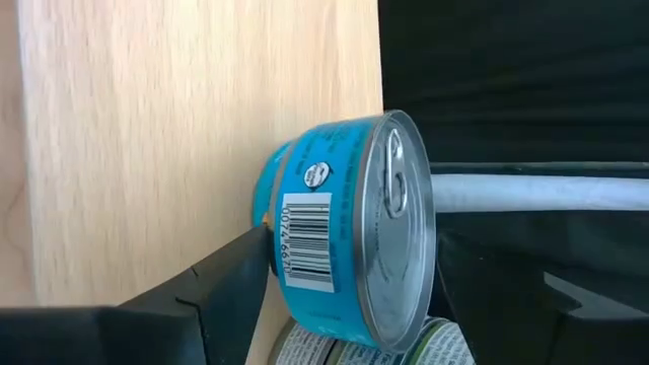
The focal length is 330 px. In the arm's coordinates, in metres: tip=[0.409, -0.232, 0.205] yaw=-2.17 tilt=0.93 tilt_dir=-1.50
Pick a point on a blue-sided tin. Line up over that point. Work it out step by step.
Blue-sided tin: at (343, 193)
Where the gripper would land: (357, 239)
Offset right in the image: about -0.010 m
Offset up in the image: about 0.015 m
Image right, in the arm's axes = (cos(yaw), sin(yaw)) = (cos(-2.17), sin(-2.17)) = (-0.564, -0.826)
Image up, in the arm's axes = (-sin(yaw), cos(yaw)) = (0.826, -0.564)
Move = offset right * image right + offset up * image up = -0.010 * (-0.564, -0.826) + 0.015 * (0.826, -0.564) = (0.018, 0.000) m
Goal = tip + move = (0.409, -0.232) + (0.018, 0.000) = (0.427, -0.232) m
Length of the move = sqrt(0.018^2 + 0.000^2) = 0.018 m
Lined up already (within 0.02 m)? 0.018 < 0.02, so yes
